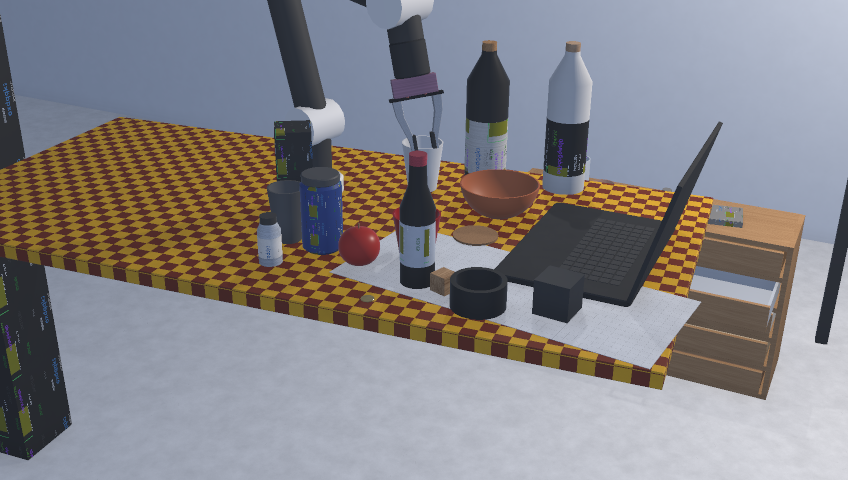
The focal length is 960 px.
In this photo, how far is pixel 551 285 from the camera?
1507 millimetres

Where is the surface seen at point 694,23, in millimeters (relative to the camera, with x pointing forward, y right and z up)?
(3910, 1103, 883)

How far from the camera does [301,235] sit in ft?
5.89

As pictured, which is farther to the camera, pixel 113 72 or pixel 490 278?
pixel 113 72

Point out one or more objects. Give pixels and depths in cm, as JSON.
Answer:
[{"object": "bottle", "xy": [487, 112], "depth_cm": 194.3}]

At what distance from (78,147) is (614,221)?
4.150 feet

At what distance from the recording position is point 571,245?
1.75 m

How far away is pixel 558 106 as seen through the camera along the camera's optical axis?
1.95 meters

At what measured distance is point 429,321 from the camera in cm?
152.1

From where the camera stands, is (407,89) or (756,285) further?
(756,285)

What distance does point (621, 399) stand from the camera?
2.94 meters

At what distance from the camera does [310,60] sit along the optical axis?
191.0cm

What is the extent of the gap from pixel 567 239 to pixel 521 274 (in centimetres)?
17.6

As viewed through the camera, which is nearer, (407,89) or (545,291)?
(545,291)

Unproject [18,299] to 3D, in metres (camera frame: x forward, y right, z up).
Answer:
(2.507, -1.060, -0.156)

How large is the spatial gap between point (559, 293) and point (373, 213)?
53.6 centimetres

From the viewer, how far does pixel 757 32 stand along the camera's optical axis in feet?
12.51

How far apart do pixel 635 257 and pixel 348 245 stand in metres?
0.51
